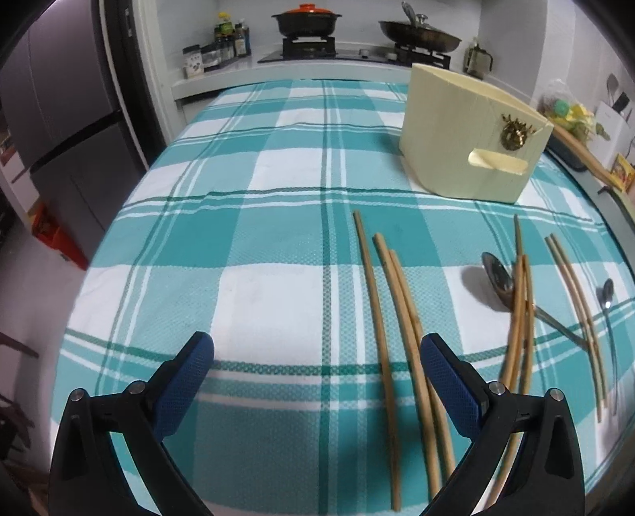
The spot at (243, 405) sits 4.9 in from the camera.
A string stretched from the spot at (385, 299) to the spot at (173, 101) would measure 30.1 in.
From the camera, the spot at (173, 101) is more distant than the spot at (477, 166) by 12.7 in.
In this image, the depth of the spot at (385, 299) is roughly 6.6 in.
The spot at (331, 68) lies at roughly 20.2 in from the camera.
